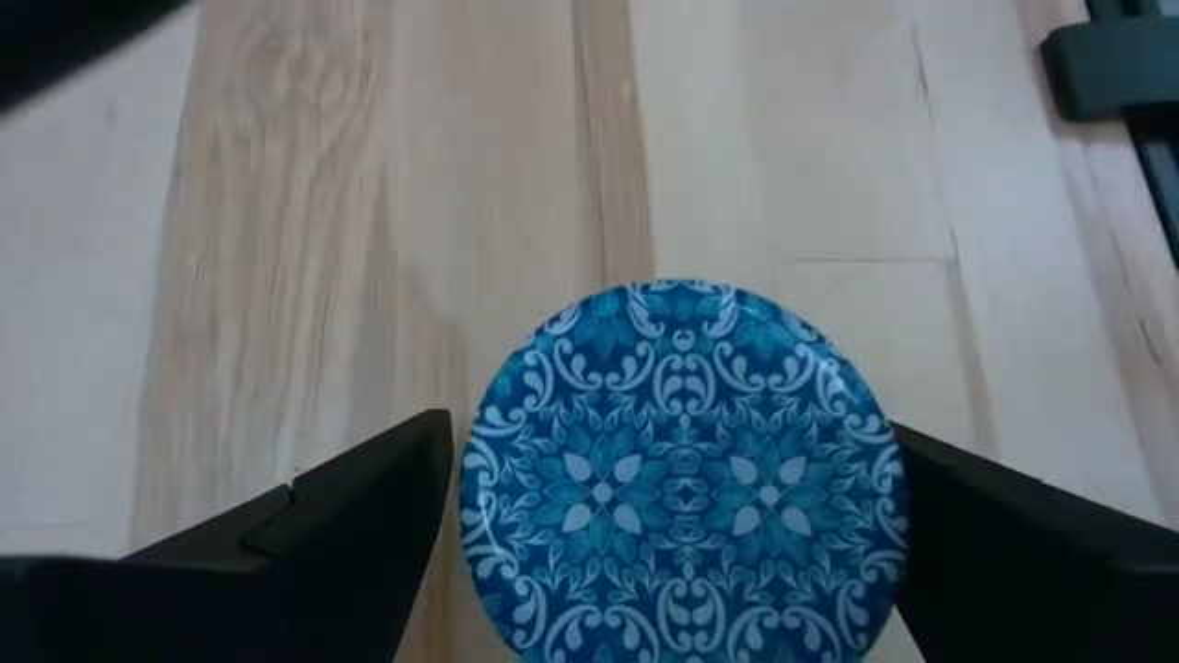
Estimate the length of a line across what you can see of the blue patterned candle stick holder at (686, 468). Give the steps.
Physical size ≈ 6.2 cm
Opposite edges: (461, 471), (903, 471)
Size in pixels = 903 − 461 = 442 px
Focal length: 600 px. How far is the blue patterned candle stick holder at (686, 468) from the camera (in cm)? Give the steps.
Distance = focal length × physical size / size in pixels = 600 × 6.2 / 442 = 8.4 cm
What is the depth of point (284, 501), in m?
0.069
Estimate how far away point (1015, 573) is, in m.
0.067
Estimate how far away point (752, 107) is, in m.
0.160
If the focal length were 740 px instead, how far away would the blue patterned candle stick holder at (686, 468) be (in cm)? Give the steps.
Distance = focal length × physical size / size in pixels = 740 × 6.2 / 442 = 10.4 cm
